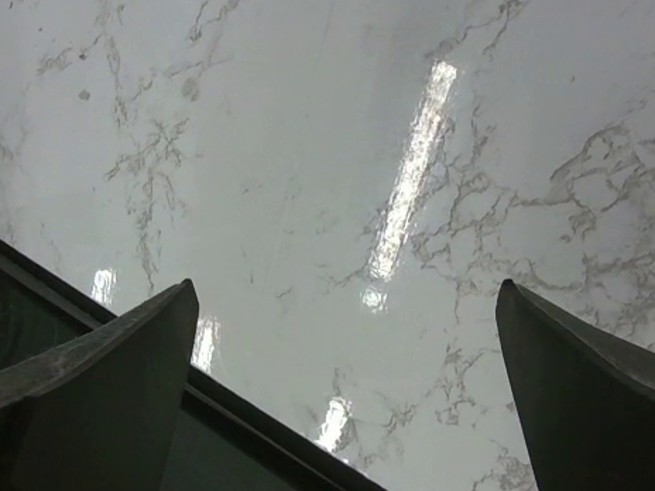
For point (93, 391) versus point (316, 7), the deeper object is point (316, 7).
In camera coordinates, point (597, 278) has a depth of 227 millimeters.
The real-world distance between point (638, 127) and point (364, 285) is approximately 144 millimeters.
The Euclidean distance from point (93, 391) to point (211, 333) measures 257 millimeters.
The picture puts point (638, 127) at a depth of 207 millimeters.
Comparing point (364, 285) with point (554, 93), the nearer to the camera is point (554, 93).
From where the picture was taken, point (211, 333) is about 348 millimeters away.
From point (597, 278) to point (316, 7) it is 181 millimeters.
